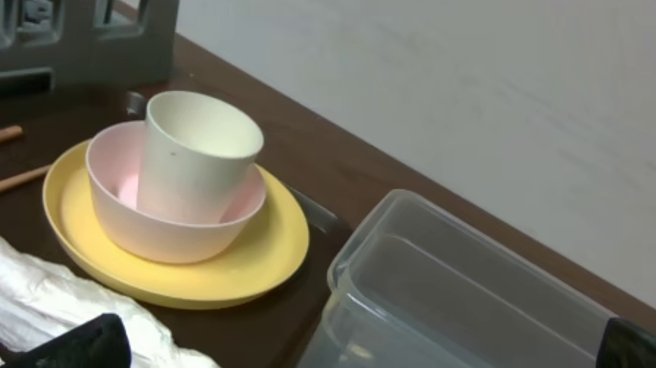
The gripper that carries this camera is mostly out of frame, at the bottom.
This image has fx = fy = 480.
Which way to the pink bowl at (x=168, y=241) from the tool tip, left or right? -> left
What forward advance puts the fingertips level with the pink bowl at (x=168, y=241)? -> roughly 178 mm
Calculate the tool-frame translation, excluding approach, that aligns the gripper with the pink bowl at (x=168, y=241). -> 117 mm to the left, then 82 mm down
